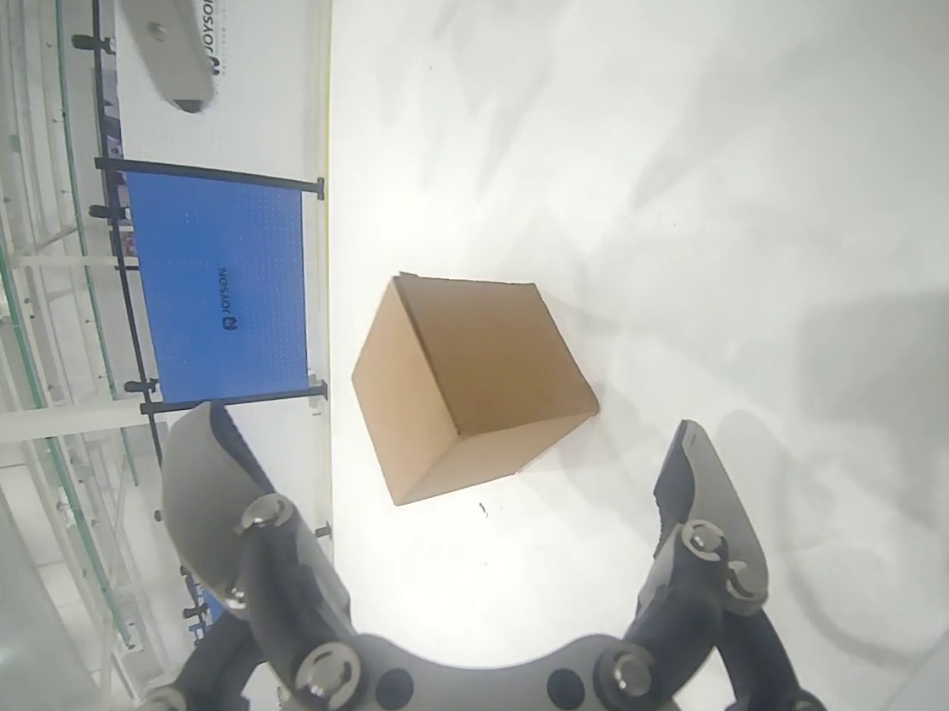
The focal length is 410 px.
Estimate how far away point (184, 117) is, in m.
2.162
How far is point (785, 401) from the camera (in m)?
0.129
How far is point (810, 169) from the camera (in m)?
0.115
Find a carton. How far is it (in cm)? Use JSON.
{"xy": [469, 386], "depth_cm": 15.8}
